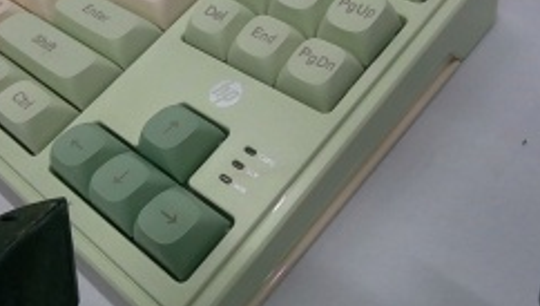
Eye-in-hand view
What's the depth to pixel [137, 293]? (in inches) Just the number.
4.4

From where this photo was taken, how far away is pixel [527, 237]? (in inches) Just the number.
5.0

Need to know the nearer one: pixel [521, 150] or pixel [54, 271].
pixel [54, 271]

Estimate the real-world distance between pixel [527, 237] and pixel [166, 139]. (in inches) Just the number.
3.9

